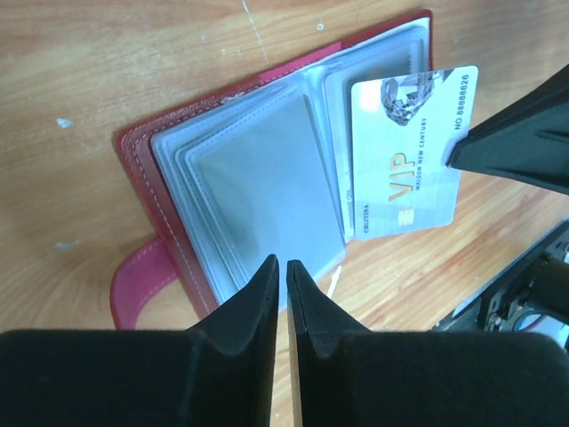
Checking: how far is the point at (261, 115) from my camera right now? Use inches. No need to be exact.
Approximately 6in.
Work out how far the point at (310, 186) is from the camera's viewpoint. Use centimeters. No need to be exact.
Somewhere near 17cm.
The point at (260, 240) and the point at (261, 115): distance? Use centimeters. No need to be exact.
~5cm
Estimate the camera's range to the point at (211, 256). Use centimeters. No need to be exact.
The point at (211, 256) sits about 15cm away.
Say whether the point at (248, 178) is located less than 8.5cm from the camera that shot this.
Nope
